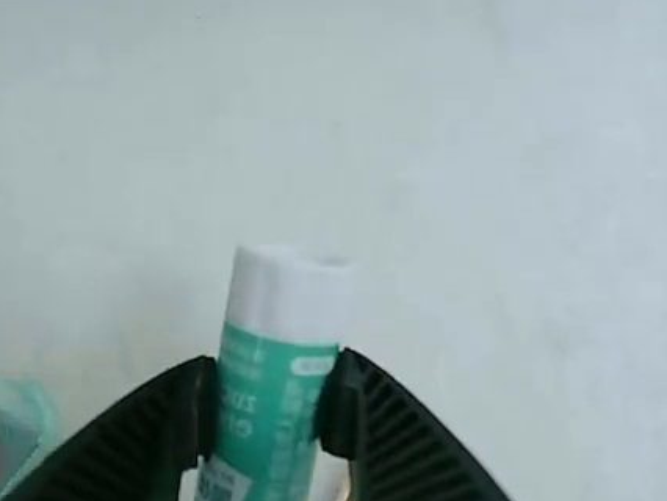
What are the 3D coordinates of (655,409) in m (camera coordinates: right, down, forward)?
(0.091, 0.045, 0.207)

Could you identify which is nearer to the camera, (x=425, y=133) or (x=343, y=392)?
(x=343, y=392)

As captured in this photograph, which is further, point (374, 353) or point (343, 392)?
point (374, 353)

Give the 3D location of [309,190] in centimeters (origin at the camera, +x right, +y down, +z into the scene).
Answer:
(-0.8, -2.0, 23.9)

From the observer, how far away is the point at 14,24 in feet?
0.887

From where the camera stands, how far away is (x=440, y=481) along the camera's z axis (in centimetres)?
9.8

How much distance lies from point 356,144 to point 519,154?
5.5 cm

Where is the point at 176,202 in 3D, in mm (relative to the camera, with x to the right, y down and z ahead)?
(-53, -16, 236)

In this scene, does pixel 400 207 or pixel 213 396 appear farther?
pixel 400 207

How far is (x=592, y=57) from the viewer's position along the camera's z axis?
26.4cm

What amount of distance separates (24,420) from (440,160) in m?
0.156

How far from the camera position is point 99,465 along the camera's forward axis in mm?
98

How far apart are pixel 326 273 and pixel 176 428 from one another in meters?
0.039

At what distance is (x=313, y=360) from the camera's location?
0.130 meters

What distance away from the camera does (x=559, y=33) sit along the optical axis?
269 mm

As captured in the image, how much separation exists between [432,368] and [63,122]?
15.5 cm

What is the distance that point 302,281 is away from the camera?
12.9 centimetres

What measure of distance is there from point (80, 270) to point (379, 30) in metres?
0.140

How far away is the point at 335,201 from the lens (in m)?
0.237

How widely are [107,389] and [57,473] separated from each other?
0.383ft

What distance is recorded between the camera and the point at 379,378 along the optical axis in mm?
126
